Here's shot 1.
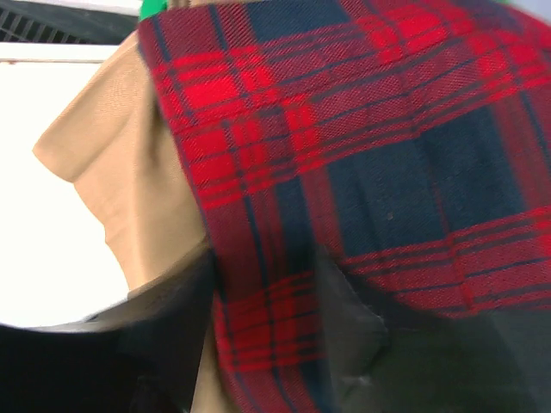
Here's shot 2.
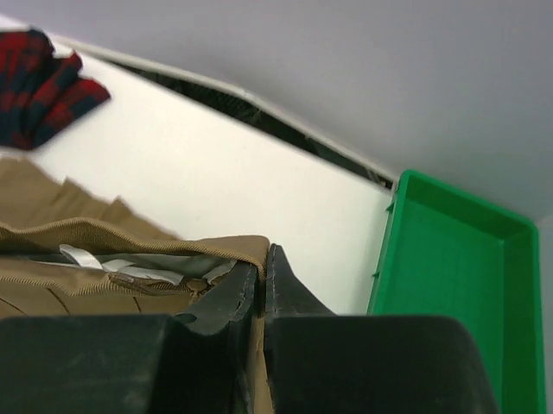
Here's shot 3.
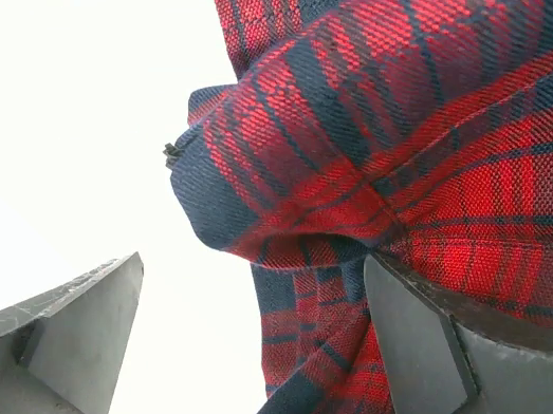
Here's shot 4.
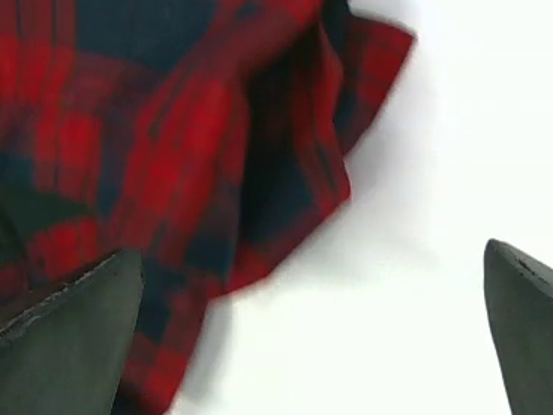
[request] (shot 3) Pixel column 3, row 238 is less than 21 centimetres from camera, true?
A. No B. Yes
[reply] A
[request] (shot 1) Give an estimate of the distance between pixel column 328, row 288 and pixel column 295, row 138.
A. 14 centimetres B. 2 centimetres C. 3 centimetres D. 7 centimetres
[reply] D
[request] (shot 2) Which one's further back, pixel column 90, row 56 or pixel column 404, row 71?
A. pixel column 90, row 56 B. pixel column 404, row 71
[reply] A
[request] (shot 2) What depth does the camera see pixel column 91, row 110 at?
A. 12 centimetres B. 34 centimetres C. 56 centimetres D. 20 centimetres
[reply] C
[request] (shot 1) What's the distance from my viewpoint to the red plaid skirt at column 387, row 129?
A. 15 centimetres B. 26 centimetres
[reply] A
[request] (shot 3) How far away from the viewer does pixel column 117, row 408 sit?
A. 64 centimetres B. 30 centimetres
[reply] B
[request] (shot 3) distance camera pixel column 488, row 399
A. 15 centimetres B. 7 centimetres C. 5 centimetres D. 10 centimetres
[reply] B
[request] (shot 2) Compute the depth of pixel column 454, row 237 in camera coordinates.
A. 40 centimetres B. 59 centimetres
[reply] B
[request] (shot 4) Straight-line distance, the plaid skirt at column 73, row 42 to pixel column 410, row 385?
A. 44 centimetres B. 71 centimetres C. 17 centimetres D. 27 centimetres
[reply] D
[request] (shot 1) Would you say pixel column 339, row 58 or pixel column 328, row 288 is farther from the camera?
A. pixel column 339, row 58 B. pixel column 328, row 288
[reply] A
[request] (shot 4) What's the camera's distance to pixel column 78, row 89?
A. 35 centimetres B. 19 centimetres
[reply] A
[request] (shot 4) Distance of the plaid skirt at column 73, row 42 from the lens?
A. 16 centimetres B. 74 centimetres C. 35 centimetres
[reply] C
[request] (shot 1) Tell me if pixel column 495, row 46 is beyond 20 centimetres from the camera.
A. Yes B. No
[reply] B
